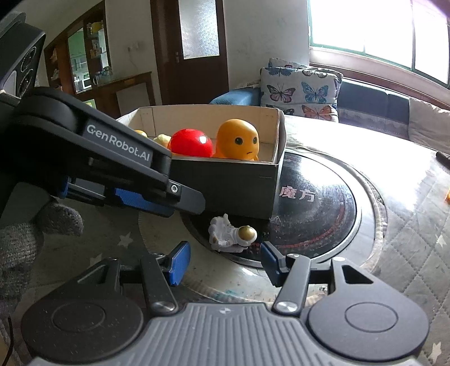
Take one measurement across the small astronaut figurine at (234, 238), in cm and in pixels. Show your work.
Physical size ≈ 4.0 cm
Edges: (209, 226), (248, 246)
Apparent size = √((248 − 209)² + (246 − 226)²) = 44 px
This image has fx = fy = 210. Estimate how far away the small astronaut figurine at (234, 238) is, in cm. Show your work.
Distance from the camera = focal length × physical size / apparent size = 210 × 4.0 / 44 = 19.1 cm
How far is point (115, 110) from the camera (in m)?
2.494
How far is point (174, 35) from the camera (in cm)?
190.7
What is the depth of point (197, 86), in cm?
217.5
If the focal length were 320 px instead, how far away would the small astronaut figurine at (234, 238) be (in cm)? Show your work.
Distance from the camera = focal length × physical size / apparent size = 320 × 4.0 / 44 = 29.1 cm
